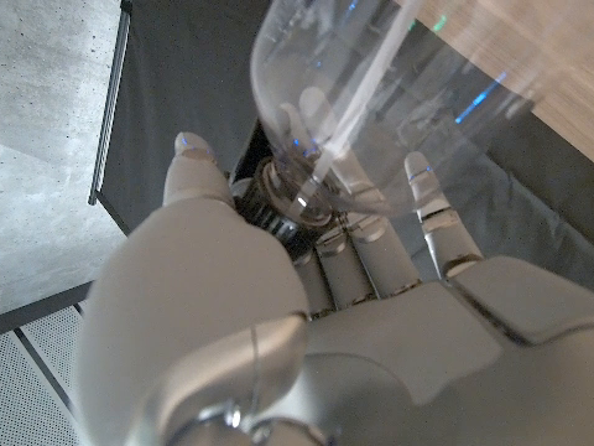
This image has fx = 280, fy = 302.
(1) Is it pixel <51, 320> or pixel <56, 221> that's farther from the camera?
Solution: Pixel <51, 320> is more distant.
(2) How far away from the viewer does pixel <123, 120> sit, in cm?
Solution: 87.0 cm, roughly.
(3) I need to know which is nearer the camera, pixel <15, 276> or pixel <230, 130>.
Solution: Pixel <230, 130>, it seems.
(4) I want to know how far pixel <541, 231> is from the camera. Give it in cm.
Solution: Maybe 37.9 cm.
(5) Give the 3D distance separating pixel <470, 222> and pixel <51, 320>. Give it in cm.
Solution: My estimate is 167.1 cm.
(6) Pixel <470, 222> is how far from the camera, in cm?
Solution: Roughly 41.9 cm.
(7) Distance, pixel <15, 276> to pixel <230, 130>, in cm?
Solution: Somewhere around 113.6 cm.
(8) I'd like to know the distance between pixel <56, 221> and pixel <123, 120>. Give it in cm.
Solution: Estimated: 53.8 cm.
